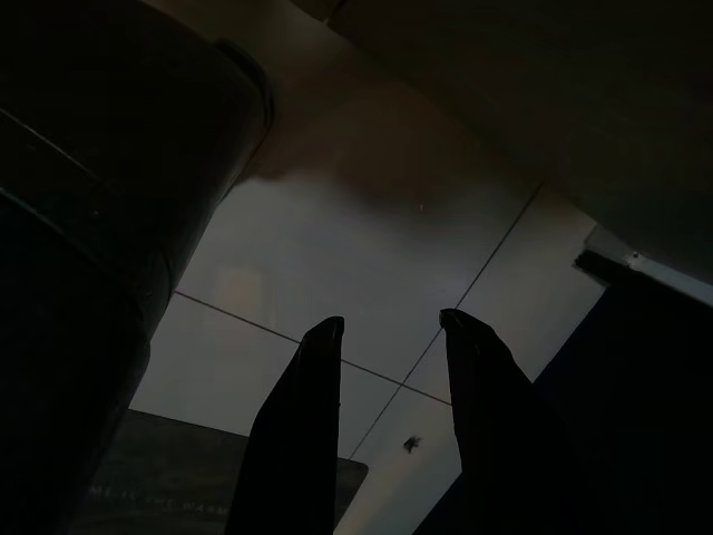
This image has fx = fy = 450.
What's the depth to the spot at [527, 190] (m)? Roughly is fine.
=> 0.70 m
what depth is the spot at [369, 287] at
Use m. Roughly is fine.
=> 0.72 m
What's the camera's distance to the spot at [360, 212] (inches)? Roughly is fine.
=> 26 in
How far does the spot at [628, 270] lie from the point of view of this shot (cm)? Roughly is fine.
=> 66 cm
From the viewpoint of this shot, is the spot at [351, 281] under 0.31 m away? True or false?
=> false
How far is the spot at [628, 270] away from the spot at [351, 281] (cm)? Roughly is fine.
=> 41 cm
